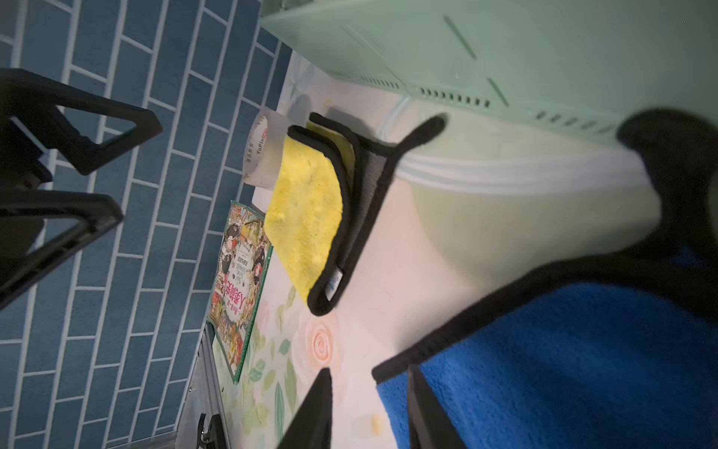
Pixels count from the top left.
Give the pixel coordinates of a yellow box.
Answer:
No yellow box in view
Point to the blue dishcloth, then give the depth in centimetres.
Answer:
column 563, row 369, 8.7 centimeters
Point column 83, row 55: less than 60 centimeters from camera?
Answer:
Yes
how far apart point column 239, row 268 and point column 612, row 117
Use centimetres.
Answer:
45.7 centimeters
